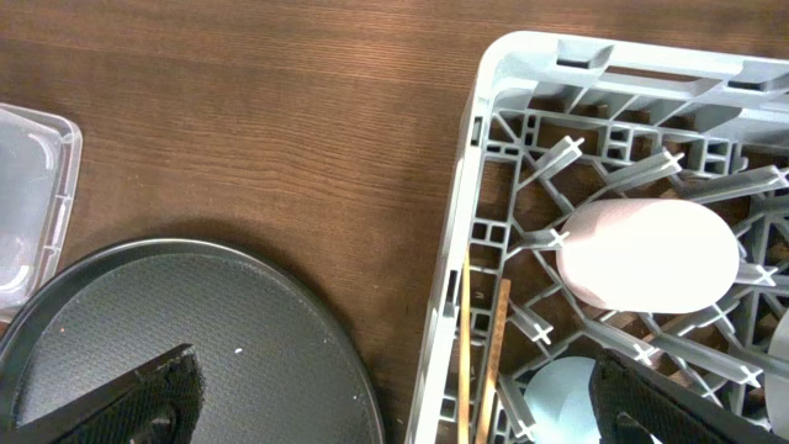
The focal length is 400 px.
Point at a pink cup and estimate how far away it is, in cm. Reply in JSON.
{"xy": [647, 257], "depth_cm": 20.3}
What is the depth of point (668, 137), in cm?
29.7
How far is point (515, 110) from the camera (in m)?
0.300
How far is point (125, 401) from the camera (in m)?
0.069
